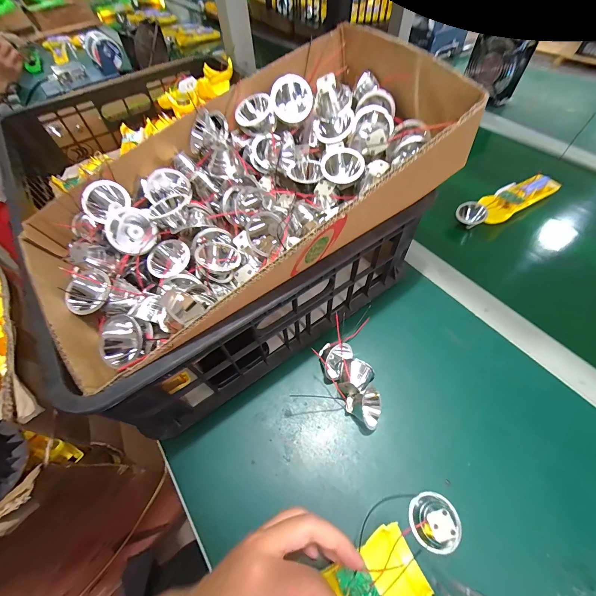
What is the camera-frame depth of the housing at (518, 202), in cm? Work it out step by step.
Edges: (483, 220), (560, 184)
Actual span parallel to the image plane ≈ 14.2 cm
Apparent span = √((560 − 483)² + (220 − 184)²) = 85 px
Focal length ≈ 290 px
Distance from the camera = focal length × actual span ÷ apparent span = 290 × 14.2 ÷ 85 = 48.4 cm
